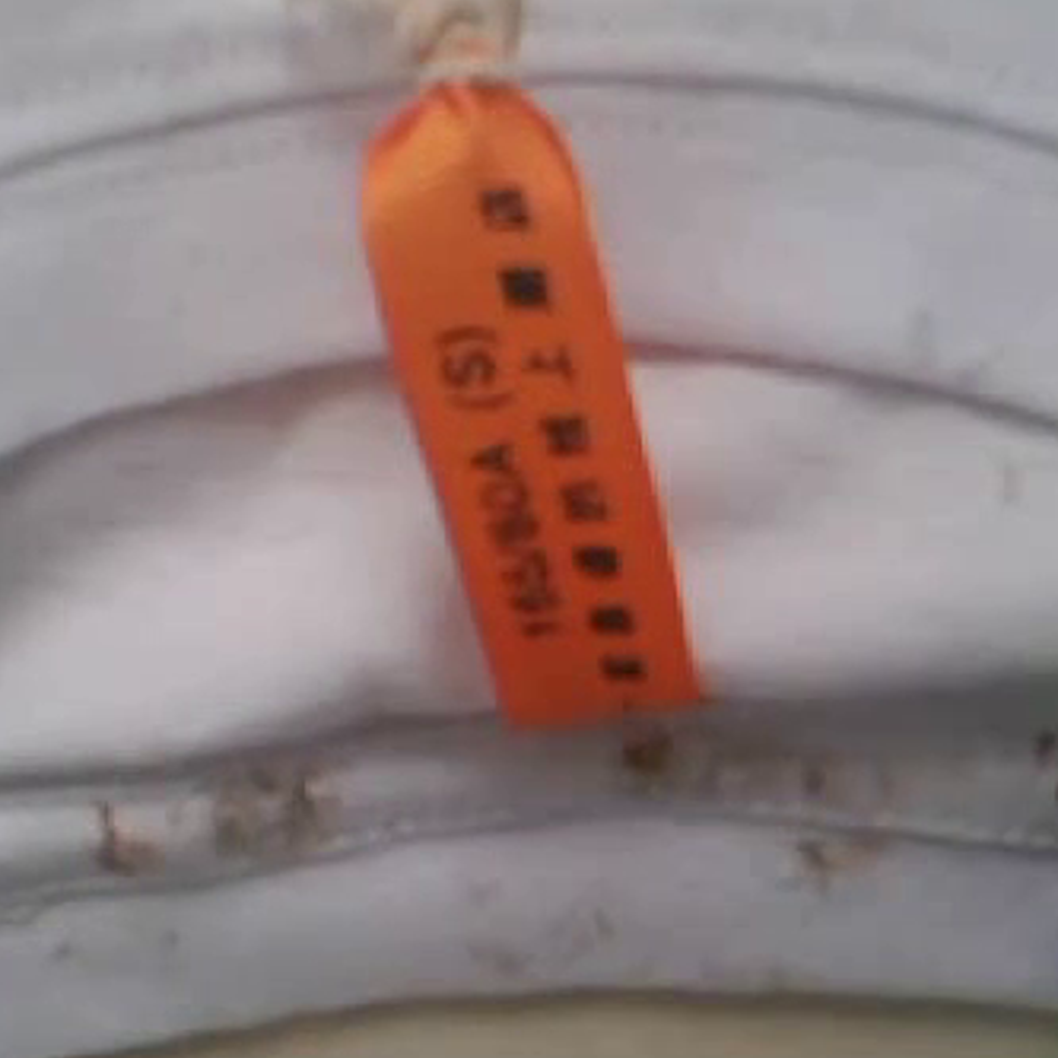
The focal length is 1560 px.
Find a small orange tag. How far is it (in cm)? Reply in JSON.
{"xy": [509, 357], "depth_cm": 9.7}
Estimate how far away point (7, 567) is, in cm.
12.0
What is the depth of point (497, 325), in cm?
9.6
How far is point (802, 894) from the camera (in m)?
0.125
